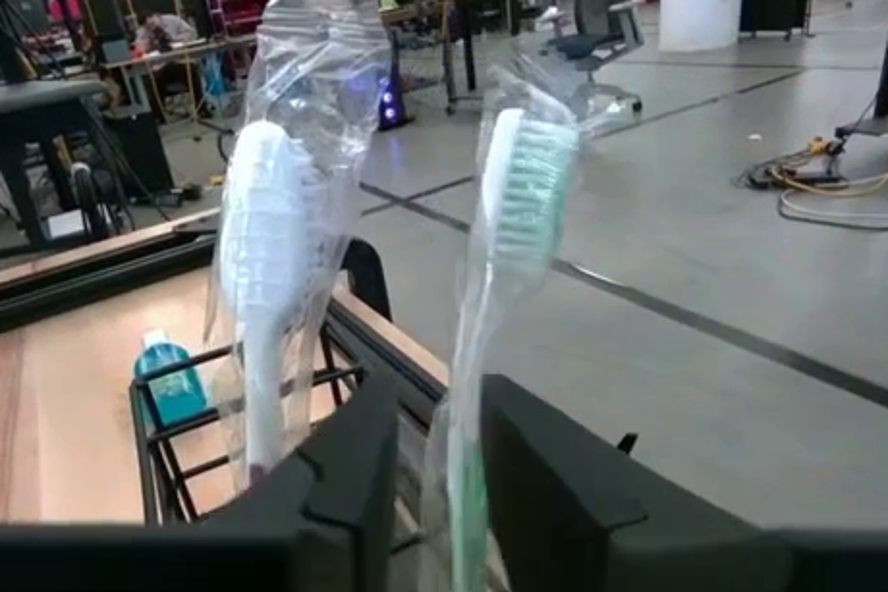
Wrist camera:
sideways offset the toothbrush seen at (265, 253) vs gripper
left by 1.2 inches
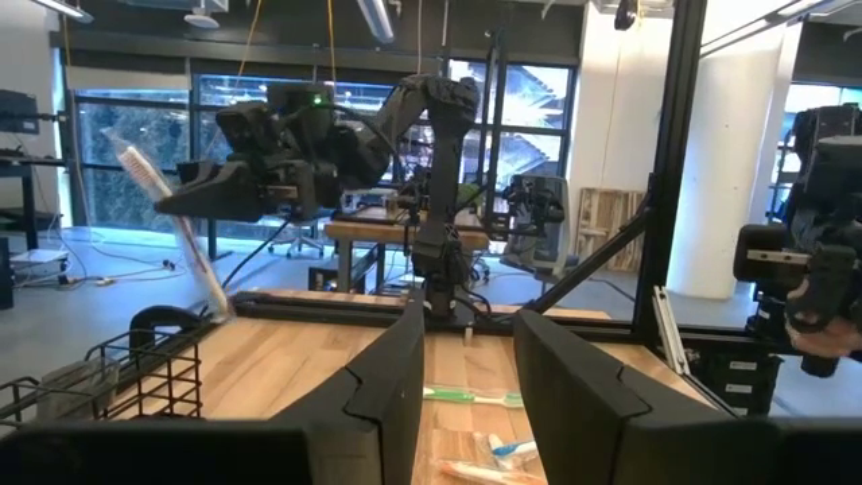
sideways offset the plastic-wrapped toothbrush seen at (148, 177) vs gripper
left by 9.7 inches
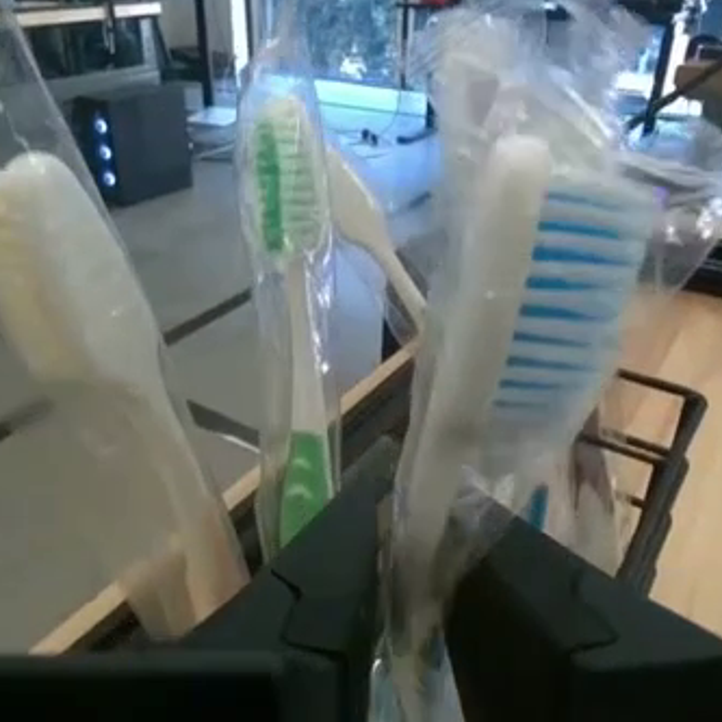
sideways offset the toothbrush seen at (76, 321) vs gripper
left by 1.7 inches
